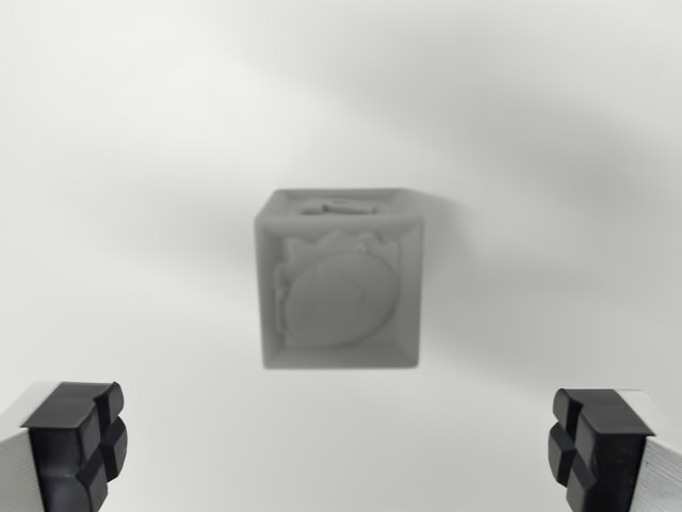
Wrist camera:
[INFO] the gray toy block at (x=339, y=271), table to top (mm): 53
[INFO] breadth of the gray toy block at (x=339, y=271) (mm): 53
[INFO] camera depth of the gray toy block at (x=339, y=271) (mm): 177
